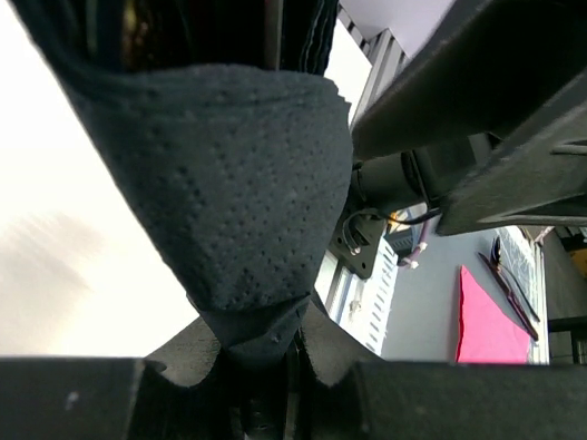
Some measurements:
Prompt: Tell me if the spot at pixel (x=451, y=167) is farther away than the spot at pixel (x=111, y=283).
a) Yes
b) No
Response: a

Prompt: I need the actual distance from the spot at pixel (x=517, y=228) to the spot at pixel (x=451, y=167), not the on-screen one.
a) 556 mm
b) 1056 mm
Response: a

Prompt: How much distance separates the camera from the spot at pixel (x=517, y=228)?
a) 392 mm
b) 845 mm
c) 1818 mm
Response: b

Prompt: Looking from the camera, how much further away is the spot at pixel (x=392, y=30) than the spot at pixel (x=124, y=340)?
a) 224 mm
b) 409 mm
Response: b

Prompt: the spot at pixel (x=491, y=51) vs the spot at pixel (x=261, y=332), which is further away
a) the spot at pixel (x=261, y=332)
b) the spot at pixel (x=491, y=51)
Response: b

